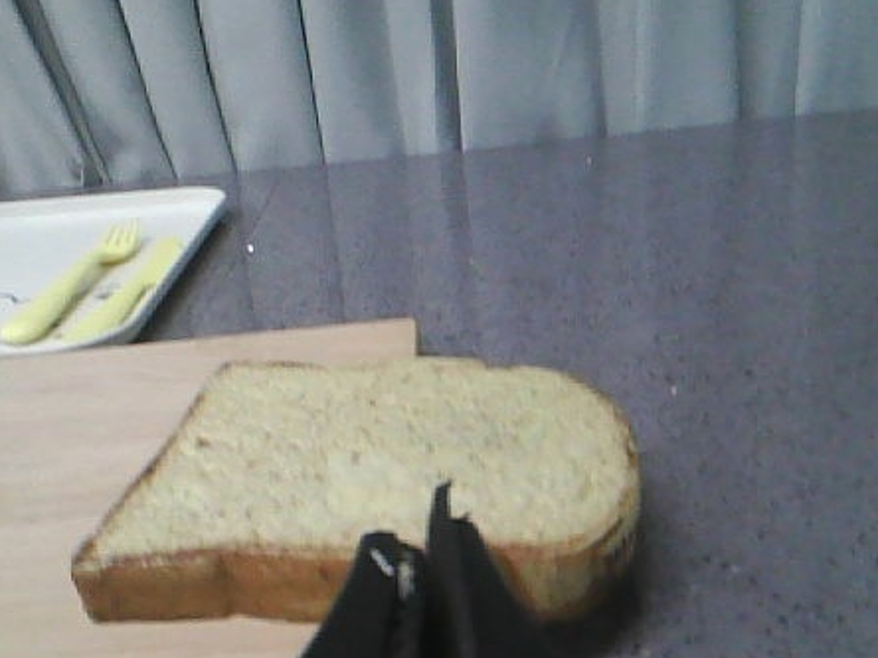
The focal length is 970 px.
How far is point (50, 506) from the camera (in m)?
0.307
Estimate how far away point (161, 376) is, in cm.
38.6
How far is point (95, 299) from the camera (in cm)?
51.8
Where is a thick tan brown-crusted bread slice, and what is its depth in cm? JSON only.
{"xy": [293, 459], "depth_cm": 28.2}
